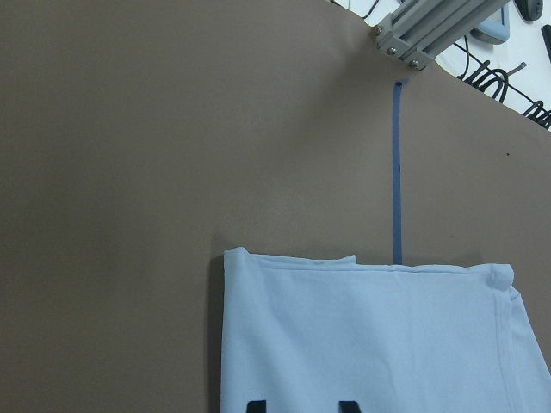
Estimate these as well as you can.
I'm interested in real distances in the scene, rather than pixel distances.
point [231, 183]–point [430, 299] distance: 8 inches
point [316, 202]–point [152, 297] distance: 6 inches
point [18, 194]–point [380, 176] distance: 11 inches
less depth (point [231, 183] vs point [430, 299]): point [231, 183]
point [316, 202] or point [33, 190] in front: point [33, 190]
